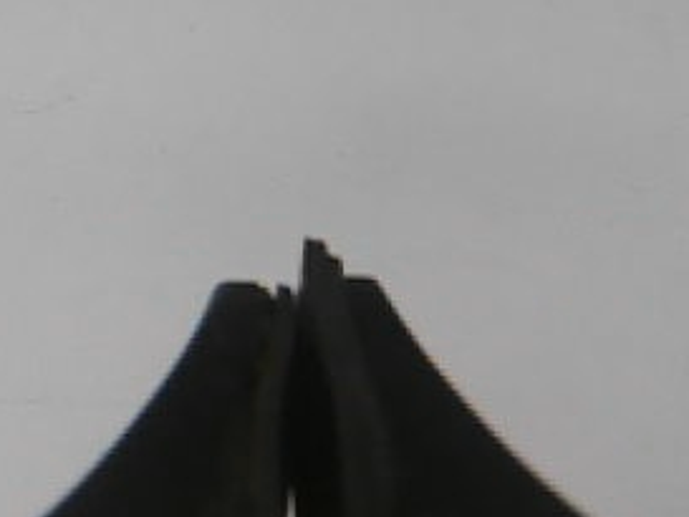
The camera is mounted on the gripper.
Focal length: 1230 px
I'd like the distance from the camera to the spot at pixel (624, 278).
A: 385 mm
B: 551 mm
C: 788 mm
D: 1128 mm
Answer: A: 385 mm
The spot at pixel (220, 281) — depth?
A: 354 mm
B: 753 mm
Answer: A: 354 mm
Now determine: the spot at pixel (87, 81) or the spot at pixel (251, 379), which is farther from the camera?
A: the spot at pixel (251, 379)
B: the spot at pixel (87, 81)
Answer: B: the spot at pixel (87, 81)
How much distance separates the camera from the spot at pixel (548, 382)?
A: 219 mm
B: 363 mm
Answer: B: 363 mm
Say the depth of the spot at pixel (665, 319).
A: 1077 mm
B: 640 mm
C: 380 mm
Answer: C: 380 mm
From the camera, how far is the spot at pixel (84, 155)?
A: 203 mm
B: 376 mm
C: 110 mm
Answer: B: 376 mm
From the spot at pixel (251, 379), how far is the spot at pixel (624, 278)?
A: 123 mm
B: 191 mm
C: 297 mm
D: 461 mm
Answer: C: 297 mm
